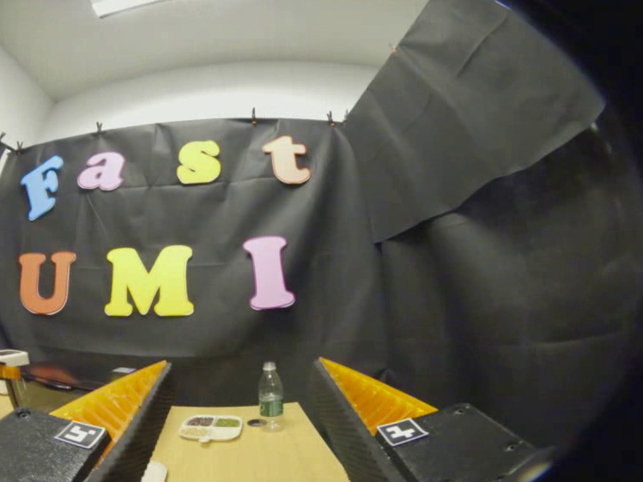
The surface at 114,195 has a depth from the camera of 0.903 m.
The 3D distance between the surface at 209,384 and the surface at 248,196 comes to 0.843 m.
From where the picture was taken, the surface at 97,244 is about 0.819 m away.
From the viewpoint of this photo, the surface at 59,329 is 0.641 m away.
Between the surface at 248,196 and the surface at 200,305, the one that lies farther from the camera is the surface at 248,196.
